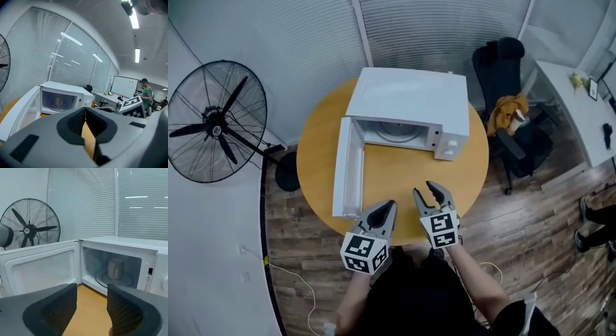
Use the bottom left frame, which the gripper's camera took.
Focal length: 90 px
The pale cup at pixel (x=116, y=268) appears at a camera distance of 41.6 centimetres.
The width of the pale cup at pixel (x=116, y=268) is 7.7 centimetres.
